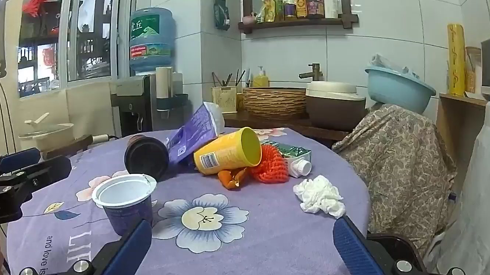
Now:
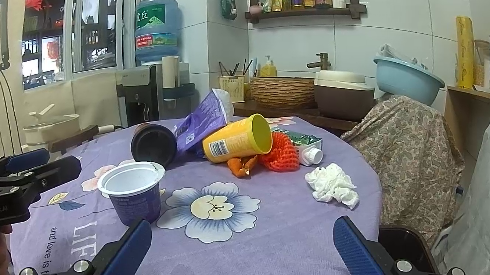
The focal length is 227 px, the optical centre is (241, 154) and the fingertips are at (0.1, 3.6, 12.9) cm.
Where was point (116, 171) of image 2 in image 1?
[110, 183]
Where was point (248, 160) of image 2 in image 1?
[237, 172]
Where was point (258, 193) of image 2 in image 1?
[247, 204]
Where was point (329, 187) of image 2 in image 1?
[316, 199]
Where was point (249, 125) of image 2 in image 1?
[239, 138]
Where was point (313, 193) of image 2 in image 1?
[301, 204]
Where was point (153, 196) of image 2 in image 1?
[145, 208]
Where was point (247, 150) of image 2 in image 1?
[236, 163]
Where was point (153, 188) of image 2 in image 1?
[145, 200]
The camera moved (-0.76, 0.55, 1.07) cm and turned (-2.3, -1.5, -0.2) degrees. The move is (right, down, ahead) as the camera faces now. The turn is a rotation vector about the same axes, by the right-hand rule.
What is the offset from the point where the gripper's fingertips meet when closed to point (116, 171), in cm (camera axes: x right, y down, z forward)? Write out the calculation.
Match in image 1: (110, 183)
Lens distortion: too large to triangulate
Estimated depth ≈ 29.4 cm
Right of the camera ≈ -18.2 cm
Down from the camera ≈ 2.4 cm
Offset = (right, down, depth) − fingertips = (-18.2, 2.4, 29.4) − (0.1, 3.6, 12.9) = (-18.3, -1.2, 16.5) cm
Between the fingers? no
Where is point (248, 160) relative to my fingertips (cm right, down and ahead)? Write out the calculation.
Match in image 1: (237, 172)
Lens distortion: small
Without the rotation = (237, 172) rotated by (2.3, 1.5, 0.2) degrees = (243, 163)
Shift in x = 243 − 248 = -5 px, too small to triangulate
Estimated depth ≈ 39.8 cm
Right of the camera = (x − centre x) × depth ÷ focal length = (248 − 241) × 39.8 ÷ 227 = 1.2 cm
Down from the camera = (y − centre y) × depth ÷ focal length = (160 − 154) × 39.8 ÷ 227 = 1.1 cm
Offset = (right, down, depth) − fingertips = (1.2, 1.1, 39.8) − (0.1, 3.6, 12.9) = (1.1, -2.5, 26.9) cm
Between the fingers? no
